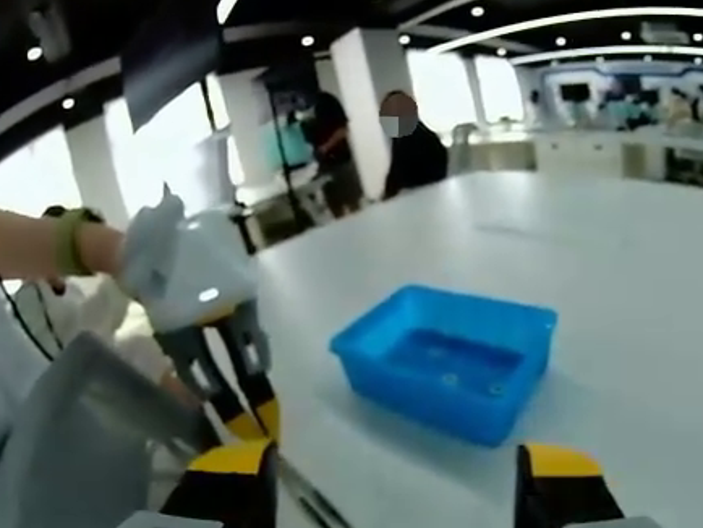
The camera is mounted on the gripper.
From the viewpoint of this photo, pixel (418, 225) is 761 mm away.
The camera's distance to the tweezers located at (313, 499) comes out to 205 mm.
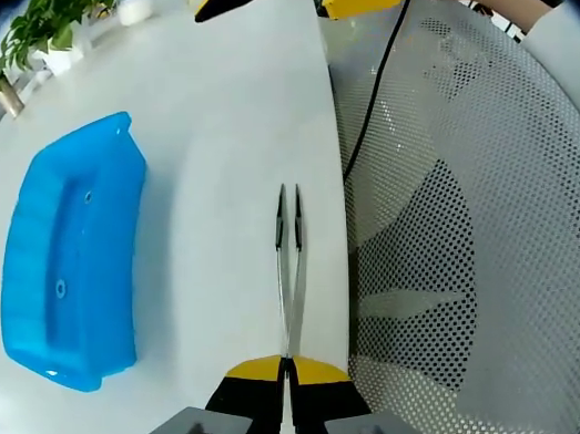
From the viewpoint of this photo, pixel (379, 270) is 171 mm away.
The camera's distance to pixel (234, 167) comes out to 167 mm.
